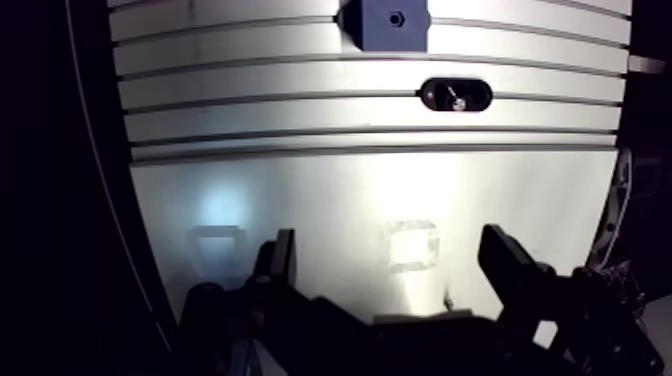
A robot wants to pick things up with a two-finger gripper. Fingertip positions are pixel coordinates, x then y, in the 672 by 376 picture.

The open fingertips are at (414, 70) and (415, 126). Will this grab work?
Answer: No

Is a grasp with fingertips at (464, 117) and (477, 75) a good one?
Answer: Yes

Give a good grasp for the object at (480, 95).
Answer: [[463, 72], [463, 123]]

